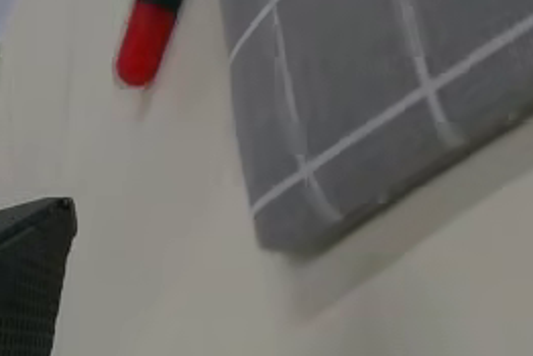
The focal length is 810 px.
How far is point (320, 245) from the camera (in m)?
0.16
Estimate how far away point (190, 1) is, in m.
0.30
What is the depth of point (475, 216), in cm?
12.7
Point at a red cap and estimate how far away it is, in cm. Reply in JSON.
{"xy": [149, 23], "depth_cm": 30.9}
